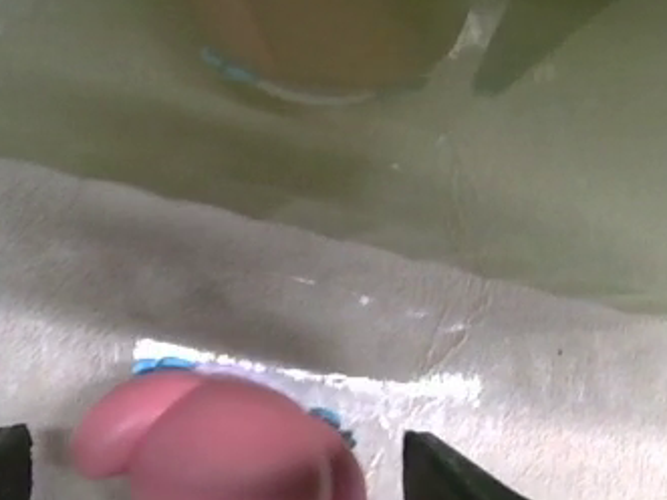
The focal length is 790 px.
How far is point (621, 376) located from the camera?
20.4cm

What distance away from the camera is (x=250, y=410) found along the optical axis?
0.449 ft

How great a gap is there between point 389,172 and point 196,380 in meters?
0.061

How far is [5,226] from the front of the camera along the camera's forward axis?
0.160 meters

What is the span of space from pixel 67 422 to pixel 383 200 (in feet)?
0.277

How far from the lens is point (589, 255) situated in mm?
188

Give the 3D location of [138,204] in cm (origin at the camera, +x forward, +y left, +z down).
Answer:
(17.0, 4.3, -1.0)

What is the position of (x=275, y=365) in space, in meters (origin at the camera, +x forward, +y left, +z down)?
(0.175, 0.013, 0.026)

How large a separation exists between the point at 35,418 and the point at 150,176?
0.057 m

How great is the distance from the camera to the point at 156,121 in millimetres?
165

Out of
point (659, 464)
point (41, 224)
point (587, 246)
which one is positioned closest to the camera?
point (41, 224)

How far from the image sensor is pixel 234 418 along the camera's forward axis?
0.135 m

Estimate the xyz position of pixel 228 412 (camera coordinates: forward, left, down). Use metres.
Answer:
(0.135, 0.018, 0.028)

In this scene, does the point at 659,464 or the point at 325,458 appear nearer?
the point at 325,458

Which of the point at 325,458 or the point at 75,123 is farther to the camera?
the point at 75,123

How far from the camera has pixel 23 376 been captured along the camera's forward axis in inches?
6.20

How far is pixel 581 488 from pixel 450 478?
100 mm

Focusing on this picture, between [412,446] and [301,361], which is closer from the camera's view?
[412,446]

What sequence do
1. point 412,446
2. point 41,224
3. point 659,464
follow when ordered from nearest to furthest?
point 412,446, point 41,224, point 659,464

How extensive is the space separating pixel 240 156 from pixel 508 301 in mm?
75

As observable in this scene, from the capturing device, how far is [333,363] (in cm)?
18.0

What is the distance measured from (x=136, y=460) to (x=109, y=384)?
0.032 metres

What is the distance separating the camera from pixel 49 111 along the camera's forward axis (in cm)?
16.1
